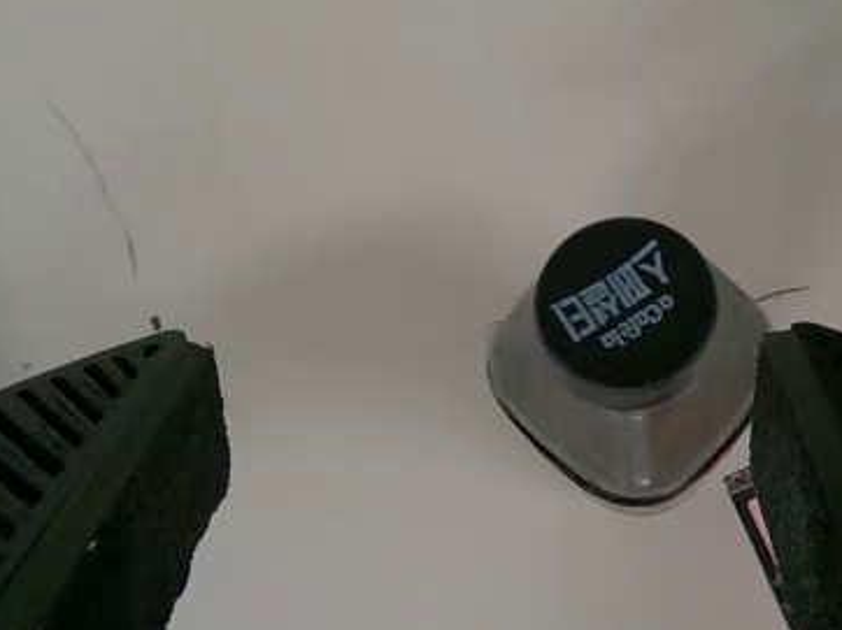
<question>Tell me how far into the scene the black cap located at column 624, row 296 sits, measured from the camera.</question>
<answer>19.2 cm</answer>
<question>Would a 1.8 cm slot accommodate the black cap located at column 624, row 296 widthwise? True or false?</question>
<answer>false</answer>
